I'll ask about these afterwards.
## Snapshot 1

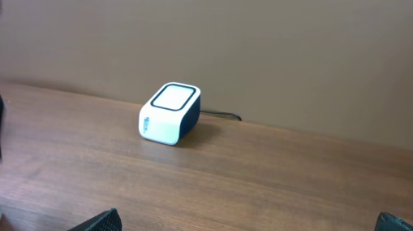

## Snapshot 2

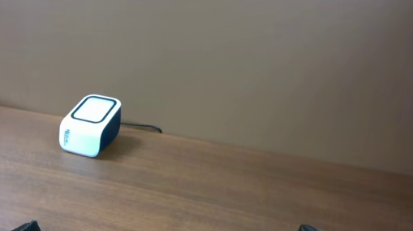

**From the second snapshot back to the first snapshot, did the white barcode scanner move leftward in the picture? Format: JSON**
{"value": "no"}

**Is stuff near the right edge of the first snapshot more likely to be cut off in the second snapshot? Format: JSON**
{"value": "no"}

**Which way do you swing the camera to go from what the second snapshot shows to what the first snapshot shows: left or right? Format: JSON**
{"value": "left"}

